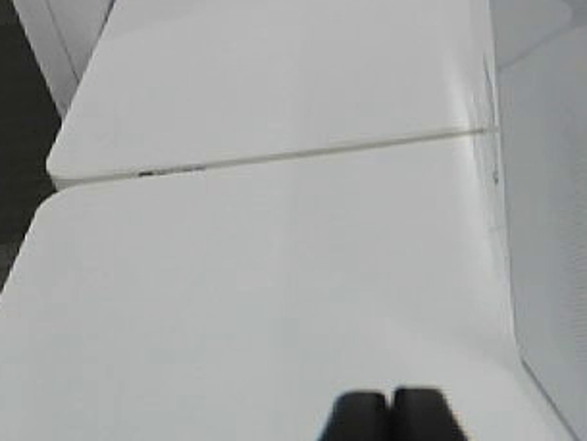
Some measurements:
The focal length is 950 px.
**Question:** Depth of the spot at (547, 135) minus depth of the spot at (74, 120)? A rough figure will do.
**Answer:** -44 centimetres

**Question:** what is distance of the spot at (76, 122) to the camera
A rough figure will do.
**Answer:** 80 centimetres

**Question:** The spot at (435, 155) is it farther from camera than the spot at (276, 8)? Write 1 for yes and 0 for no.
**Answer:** 0

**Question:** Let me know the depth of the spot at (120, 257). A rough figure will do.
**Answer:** 65 centimetres

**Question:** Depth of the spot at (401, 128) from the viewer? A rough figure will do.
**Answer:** 69 centimetres

